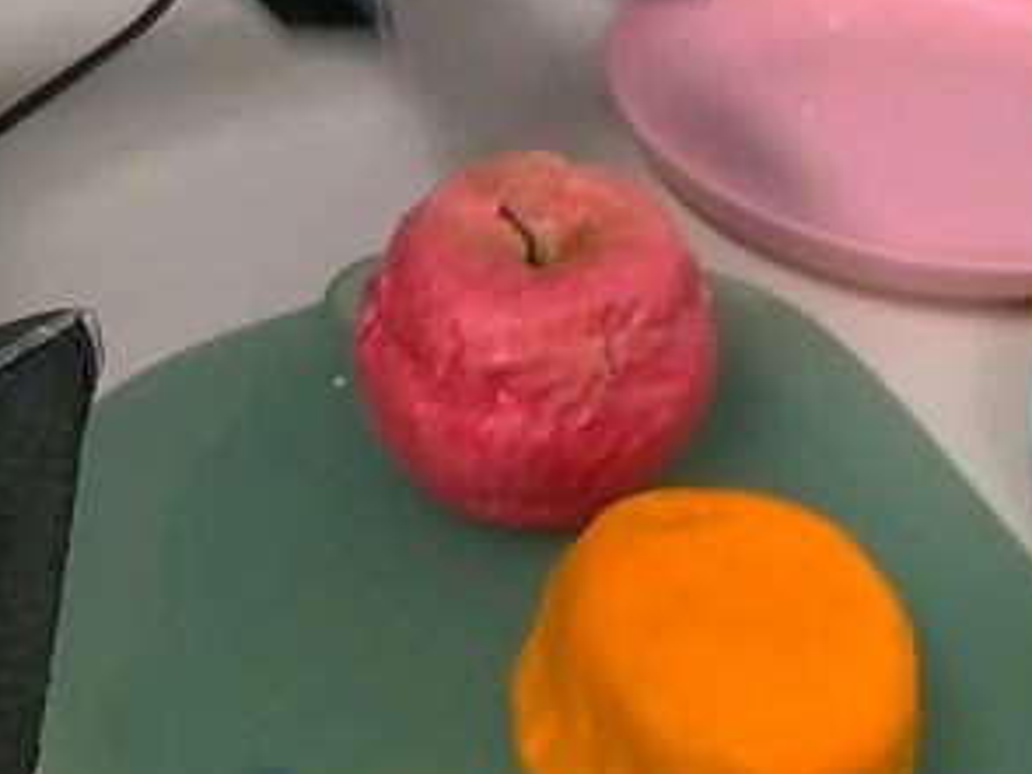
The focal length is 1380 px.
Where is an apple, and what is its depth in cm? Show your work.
Pixel: (540, 313)
Edge pixels: (380, 433), (687, 245)
Span in pixels = sqrt((687 - 380)^2 + (433 - 245)^2) = 360 px
Actual span ≈ 7.5 cm
Depth = focal length * actual span / span in pixels = 1380 * 7.5 / 360 = 28.8 cm
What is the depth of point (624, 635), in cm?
22.7
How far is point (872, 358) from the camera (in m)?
0.357
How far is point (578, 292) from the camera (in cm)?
27.6
